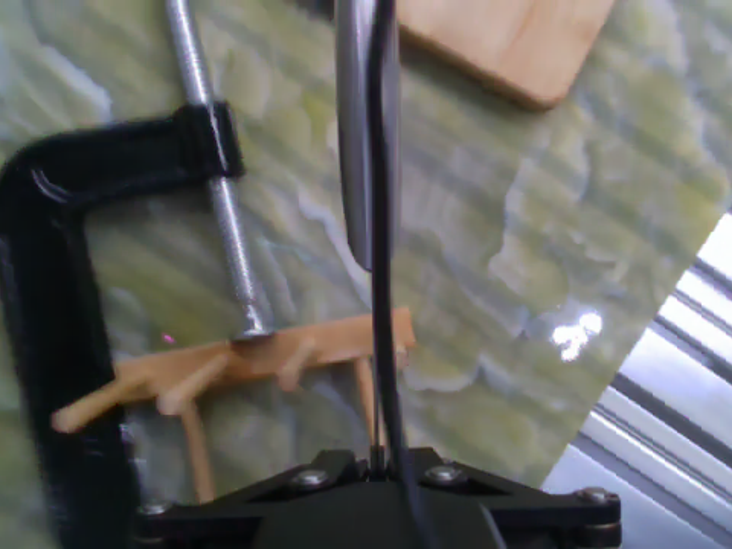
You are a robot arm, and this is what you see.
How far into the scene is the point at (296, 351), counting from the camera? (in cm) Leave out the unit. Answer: 36.0
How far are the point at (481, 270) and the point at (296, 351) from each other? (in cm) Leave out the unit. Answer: 11.0
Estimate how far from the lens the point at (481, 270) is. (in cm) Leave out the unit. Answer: 38.0
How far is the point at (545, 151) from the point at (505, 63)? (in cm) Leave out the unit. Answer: 5.3
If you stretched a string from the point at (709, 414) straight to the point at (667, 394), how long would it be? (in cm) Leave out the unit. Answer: 2.7
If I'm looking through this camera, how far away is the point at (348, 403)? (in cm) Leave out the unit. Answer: 38.1
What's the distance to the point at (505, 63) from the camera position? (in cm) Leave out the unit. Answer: 36.3
